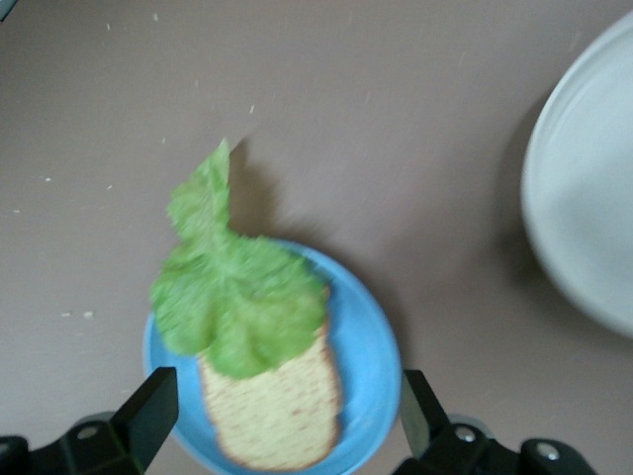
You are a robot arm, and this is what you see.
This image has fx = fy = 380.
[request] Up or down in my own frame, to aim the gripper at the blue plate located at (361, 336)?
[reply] down
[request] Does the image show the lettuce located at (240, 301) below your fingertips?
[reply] no
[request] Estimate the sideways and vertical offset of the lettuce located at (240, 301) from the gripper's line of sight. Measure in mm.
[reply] 42 mm to the left, 5 mm up
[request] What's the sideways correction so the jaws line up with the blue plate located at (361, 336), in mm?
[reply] 42 mm to the right
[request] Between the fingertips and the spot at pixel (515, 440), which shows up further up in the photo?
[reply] the fingertips
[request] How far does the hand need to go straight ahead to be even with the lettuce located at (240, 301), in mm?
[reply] around 102 mm
